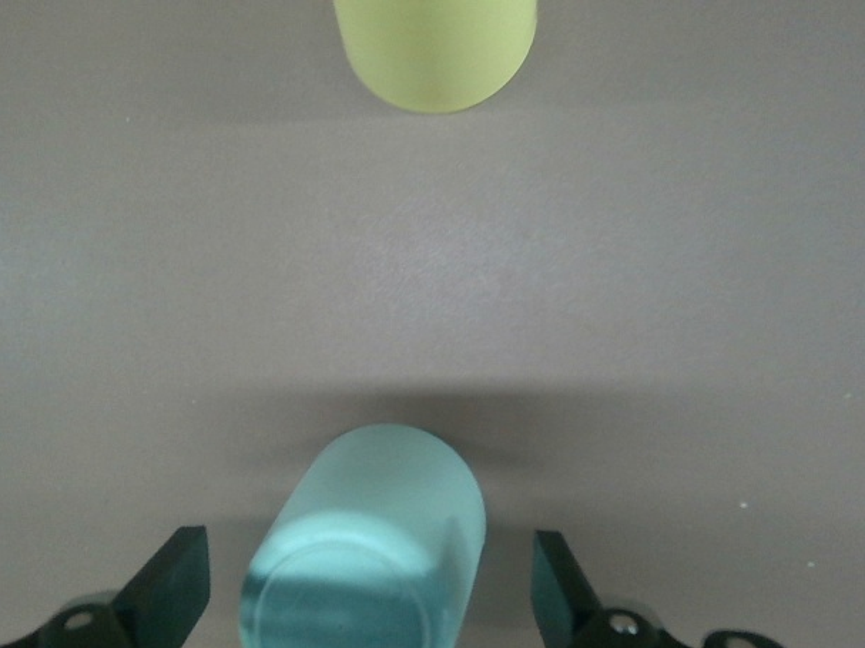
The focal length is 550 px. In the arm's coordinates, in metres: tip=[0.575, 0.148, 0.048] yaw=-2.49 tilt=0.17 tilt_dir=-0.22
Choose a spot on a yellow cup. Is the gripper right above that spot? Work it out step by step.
Yellow cup: pixel (429, 56)
Where the gripper would land: (376, 544)
Error right in the image ≈ 0.017 m
Error up in the image ≈ 0.153 m
Image right, in the arm's axes = (cos(yaw), sin(yaw)) = (cos(-2.49), sin(-2.49)) = (-0.795, -0.606)
Image up, in the arm's axes = (-sin(yaw), cos(yaw)) = (0.606, -0.795)
Move = error right · image right + error up · image up = 0.017 · (-0.795, -0.606) + 0.153 · (0.606, -0.795) = (0.079, -0.132) m
Goal = tip + move = (0.575, 0.148) + (0.079, -0.132) = (0.654, 0.016) m
Distance to move = √(0.079² + (-0.132)²) = 0.154 m
Lined up (within 0.02 m)? 0.154 ≥ 0.02, so no
